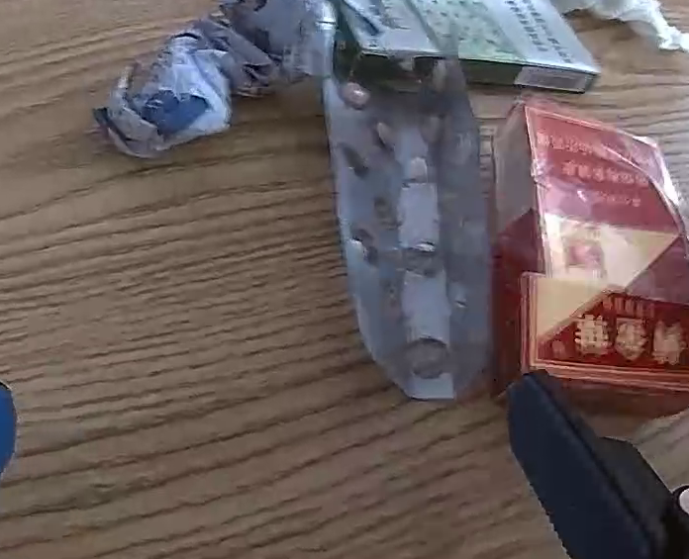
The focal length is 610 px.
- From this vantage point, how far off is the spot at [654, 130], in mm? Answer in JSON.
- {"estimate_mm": 225}
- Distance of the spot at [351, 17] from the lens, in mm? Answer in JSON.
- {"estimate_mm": 197}
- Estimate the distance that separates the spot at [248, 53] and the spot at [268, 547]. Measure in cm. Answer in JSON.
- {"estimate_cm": 14.1}
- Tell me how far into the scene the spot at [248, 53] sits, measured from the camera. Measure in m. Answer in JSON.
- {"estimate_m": 0.178}
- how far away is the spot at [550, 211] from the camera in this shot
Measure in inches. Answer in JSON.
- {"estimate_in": 6.2}
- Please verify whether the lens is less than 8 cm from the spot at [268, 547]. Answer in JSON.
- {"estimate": false}
